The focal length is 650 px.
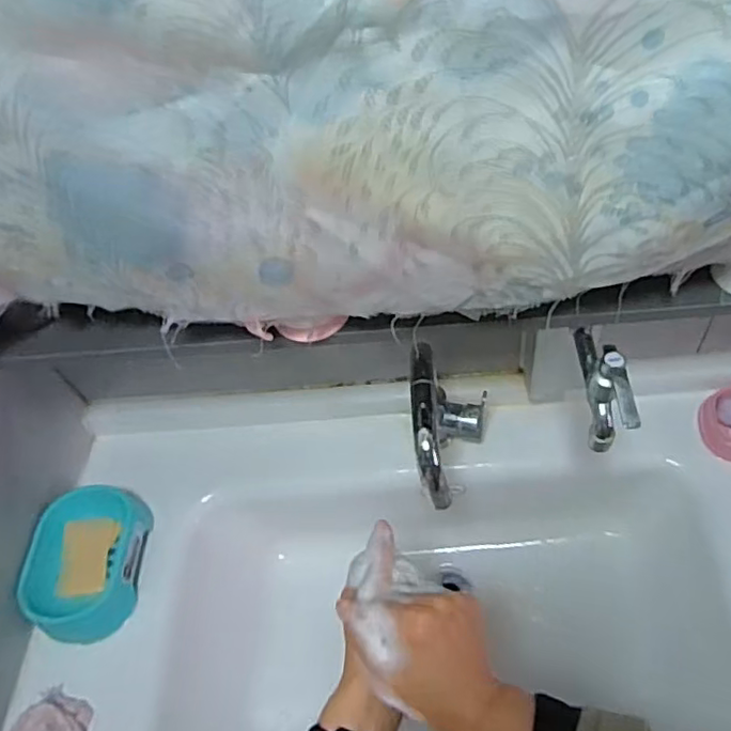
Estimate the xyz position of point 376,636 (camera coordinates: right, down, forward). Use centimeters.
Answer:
(1.2, 18.9, 46.4)

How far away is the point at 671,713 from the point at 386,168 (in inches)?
26.77

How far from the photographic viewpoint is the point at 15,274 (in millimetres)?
512

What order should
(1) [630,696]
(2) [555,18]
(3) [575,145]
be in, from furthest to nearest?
(1) [630,696], (3) [575,145], (2) [555,18]

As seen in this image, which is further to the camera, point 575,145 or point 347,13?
point 575,145

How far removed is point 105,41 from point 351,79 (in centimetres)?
12.4

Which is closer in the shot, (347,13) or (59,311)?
(347,13)

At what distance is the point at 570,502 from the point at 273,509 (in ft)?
1.25

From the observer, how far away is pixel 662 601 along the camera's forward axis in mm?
734

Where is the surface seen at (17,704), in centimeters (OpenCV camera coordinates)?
(-35.5, 35.2, 73.4)

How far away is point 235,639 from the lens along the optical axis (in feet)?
2.68

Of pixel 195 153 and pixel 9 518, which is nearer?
pixel 195 153

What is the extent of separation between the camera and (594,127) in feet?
1.17

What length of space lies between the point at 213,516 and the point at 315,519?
0.13 metres

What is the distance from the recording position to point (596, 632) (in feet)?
2.53

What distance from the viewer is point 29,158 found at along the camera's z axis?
1.340 feet

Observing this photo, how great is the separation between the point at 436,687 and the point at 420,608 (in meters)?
0.05

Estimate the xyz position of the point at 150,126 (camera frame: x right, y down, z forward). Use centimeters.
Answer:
(-11.9, -13.7, 37.8)

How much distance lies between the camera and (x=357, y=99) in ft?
1.17

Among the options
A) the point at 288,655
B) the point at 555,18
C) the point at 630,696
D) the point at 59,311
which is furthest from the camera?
the point at 288,655

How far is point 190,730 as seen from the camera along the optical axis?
762 millimetres

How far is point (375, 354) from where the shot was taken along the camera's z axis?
82.9 centimetres

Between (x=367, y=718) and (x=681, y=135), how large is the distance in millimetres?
442
